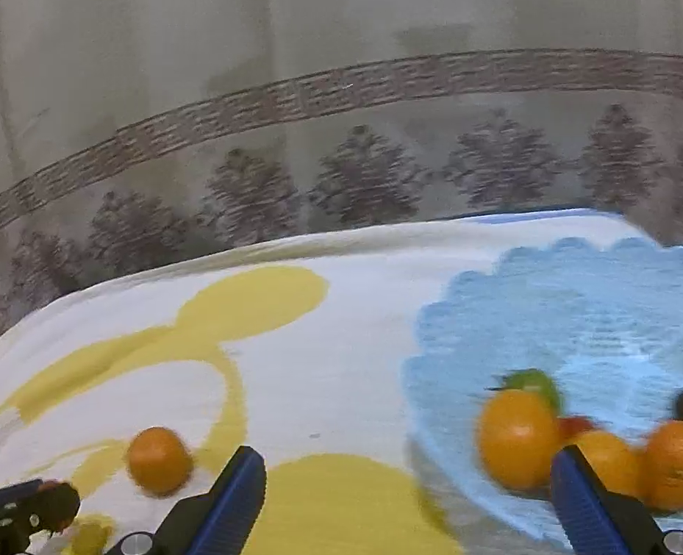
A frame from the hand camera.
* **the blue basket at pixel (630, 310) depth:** 240 mm.
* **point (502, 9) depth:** 411 mm.
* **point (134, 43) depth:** 450 mm.
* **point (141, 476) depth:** 220 mm.
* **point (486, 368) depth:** 228 mm.
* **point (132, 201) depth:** 552 mm.
